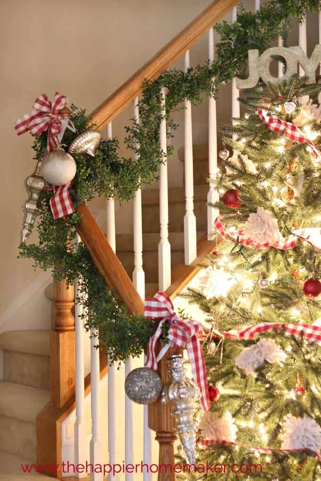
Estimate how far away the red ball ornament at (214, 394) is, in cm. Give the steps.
Endpoints: (212, 384), (214, 402)
Actual size ≈ 5.6 cm
Apparent size = √((214 - 212)² + (402 - 384)²) = 18 px
Focal length ≈ 600 px
Depth = focal length · actual size / apparent size = 600 · 5.6 / 18 = 186.7 cm
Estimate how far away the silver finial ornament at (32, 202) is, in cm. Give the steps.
Endpoints: (40, 162), (21, 242)
Actual size ≈ 27.1 cm
Apparent size = √((40 - 21)² + (242 - 162)²) = 82 px
Depth = focal length · actual size / apparent size = 600 · 27.1 / 82 = 198.3 cm
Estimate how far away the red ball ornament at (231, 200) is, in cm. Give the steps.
Endpoints: (231, 188), (231, 209)
Actual size ≈ 6.7 cm
Apparent size = 209 - 188 = 21 px
Depth = focal length · actual size / apparent size = 600 · 6.7 / 21 = 191.4 cm
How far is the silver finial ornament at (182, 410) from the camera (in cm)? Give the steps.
Endpoints: (174, 355), (192, 466)
Actual size ≈ 29.1 cm
Apparent size = √((192 - 174)² + (466 - 355)²) = 112 px
Depth = focal length · actual size / apparent size = 600 · 29.1 / 112 = 155.9 cm
